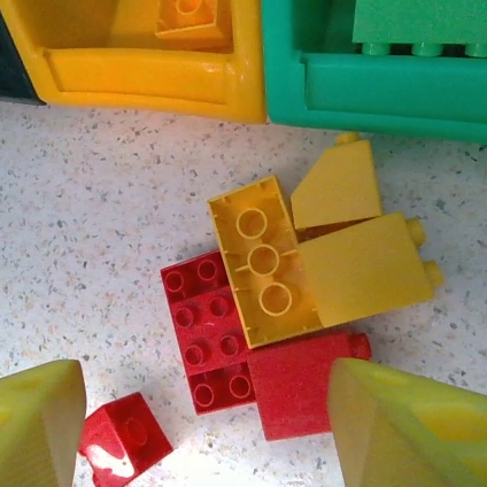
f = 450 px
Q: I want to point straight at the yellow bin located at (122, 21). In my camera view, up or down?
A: up
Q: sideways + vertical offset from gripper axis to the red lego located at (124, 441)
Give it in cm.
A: left by 3.3 cm / down by 9.6 cm
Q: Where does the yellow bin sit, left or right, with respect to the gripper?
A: left
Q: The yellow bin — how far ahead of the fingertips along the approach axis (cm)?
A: approx. 20.6 cm
